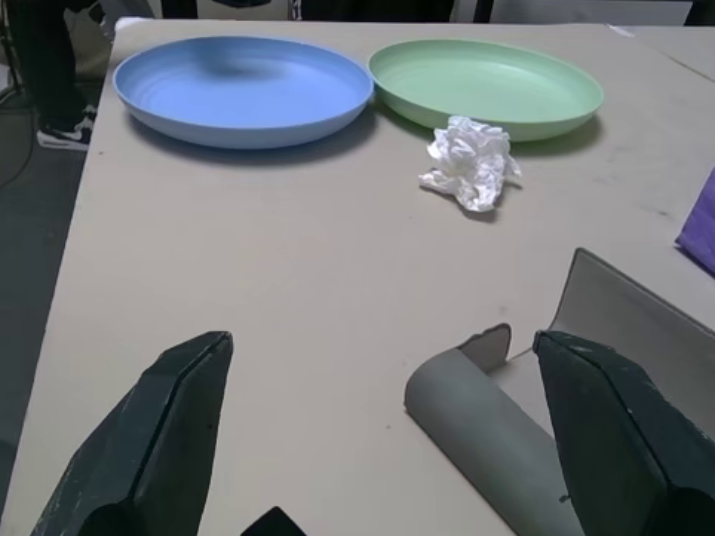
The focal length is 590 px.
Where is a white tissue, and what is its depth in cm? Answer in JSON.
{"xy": [470, 156], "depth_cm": 33.5}
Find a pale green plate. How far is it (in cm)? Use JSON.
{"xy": [524, 91], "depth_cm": 49.6}
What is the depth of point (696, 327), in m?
0.203
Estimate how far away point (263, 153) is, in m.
0.389
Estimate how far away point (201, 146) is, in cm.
39.0
